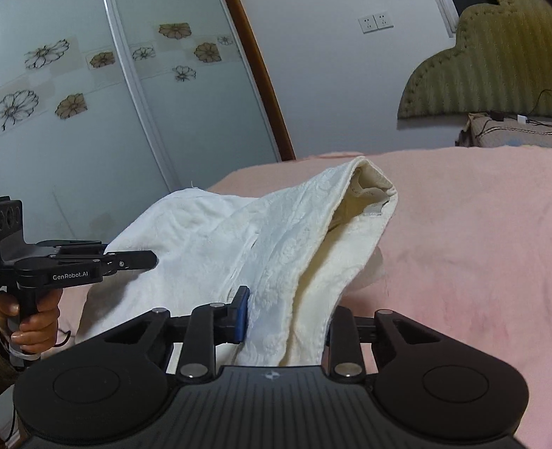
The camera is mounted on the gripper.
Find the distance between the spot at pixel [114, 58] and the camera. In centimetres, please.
Relative to the camera, the spot at pixel [114, 58] sits at a depth of 80.0 centimetres.
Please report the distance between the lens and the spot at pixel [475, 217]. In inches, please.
The spot at pixel [475, 217] sits 11.2 inches from the camera.
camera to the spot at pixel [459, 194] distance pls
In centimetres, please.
Along the camera's viewing axis, the spot at pixel [459, 194] is 34.8 centimetres out.
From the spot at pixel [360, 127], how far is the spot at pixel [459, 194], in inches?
Straight-line distance, the spot at pixel [360, 127] to the spot at pixel [459, 194]: 45.4 inches.
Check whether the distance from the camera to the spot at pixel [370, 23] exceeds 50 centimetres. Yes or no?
yes
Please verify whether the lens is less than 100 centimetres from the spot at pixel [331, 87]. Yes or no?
no
